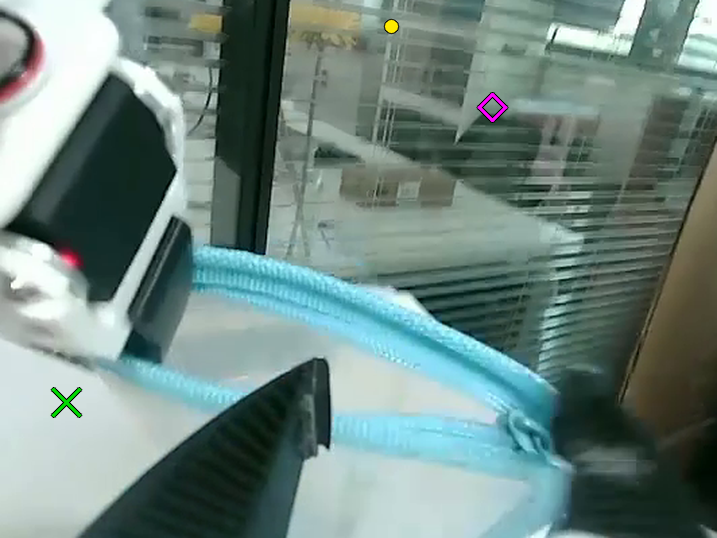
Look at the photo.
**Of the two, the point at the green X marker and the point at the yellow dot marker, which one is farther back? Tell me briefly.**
The point at the yellow dot marker, I'd say.

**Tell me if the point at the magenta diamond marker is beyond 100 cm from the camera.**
no

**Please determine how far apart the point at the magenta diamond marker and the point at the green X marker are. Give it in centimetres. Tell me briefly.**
Around 54.4 cm.

